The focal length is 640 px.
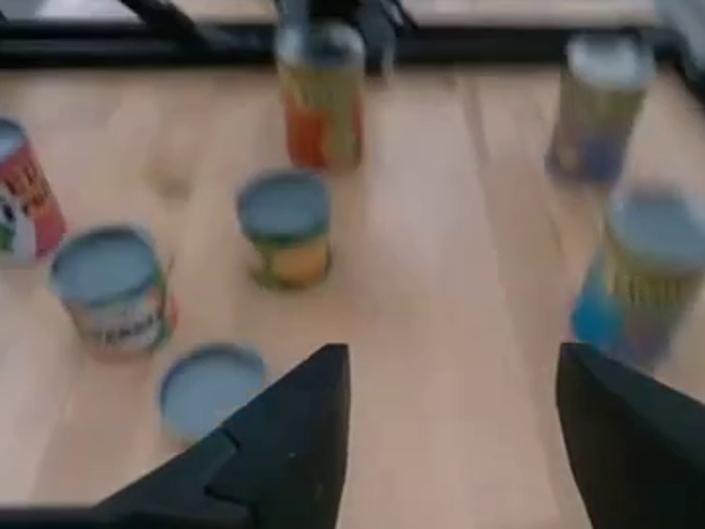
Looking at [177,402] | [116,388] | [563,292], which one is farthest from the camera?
[563,292]

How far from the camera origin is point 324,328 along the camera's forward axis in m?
0.422

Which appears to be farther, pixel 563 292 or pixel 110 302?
pixel 563 292

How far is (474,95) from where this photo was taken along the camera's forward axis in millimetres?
625

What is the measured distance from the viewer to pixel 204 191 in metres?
0.527

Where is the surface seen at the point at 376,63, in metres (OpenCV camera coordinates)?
(0.026, -0.204, 0.651)

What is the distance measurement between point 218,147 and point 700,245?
39.8 cm

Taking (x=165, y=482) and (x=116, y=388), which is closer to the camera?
(x=165, y=482)

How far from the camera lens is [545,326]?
1.371 feet

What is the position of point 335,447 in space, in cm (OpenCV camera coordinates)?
(-0.2, 2.5, 8.5)

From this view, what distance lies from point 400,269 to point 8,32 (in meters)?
0.510

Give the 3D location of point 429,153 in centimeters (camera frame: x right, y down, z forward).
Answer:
(6.9, -9.7, 55.7)

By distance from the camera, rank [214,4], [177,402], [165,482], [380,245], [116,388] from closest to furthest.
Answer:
[165,482] < [177,402] < [116,388] < [380,245] < [214,4]

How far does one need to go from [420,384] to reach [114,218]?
275 mm

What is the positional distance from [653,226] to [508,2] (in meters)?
0.499

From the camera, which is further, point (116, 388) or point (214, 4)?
point (214, 4)

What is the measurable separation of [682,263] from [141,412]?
0.316m

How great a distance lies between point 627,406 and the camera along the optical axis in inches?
3.14

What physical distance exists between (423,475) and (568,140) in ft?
0.994

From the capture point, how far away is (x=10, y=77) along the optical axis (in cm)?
66.3

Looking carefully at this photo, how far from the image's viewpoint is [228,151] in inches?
22.22

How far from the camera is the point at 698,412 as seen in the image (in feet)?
0.245

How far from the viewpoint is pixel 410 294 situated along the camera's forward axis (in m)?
0.441
